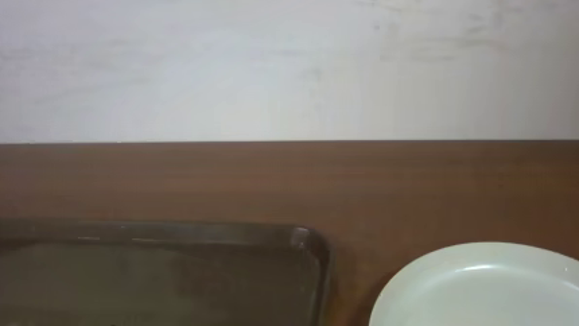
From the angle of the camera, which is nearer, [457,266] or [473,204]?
[457,266]

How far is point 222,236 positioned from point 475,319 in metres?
0.241

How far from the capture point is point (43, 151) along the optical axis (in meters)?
0.685

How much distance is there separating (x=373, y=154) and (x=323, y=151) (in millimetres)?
69

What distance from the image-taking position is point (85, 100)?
2.212 feet

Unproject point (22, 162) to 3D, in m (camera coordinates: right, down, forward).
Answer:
(-0.374, 0.000, 0.653)

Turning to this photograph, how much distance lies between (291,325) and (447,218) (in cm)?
20.3

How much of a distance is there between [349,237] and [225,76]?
315 millimetres

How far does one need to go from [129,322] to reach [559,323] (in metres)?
0.314

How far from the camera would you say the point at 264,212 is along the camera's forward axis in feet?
1.548

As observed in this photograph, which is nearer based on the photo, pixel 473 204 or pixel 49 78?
pixel 473 204

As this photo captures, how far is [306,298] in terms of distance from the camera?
344 mm

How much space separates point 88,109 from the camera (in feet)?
2.232

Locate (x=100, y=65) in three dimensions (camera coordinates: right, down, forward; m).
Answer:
(-0.261, -0.135, 0.645)

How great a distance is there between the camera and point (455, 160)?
54.4 centimetres

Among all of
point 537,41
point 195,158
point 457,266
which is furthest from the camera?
point 195,158

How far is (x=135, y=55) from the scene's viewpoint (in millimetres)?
630

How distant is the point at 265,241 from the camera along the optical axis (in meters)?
0.413

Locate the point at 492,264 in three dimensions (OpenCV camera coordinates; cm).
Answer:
(15.8, 7.9, 32.1)

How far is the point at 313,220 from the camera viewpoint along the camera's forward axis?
1.474 feet

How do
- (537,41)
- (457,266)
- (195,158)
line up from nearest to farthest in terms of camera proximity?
(457,266)
(537,41)
(195,158)

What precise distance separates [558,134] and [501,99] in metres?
0.098

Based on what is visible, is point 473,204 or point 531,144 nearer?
point 473,204
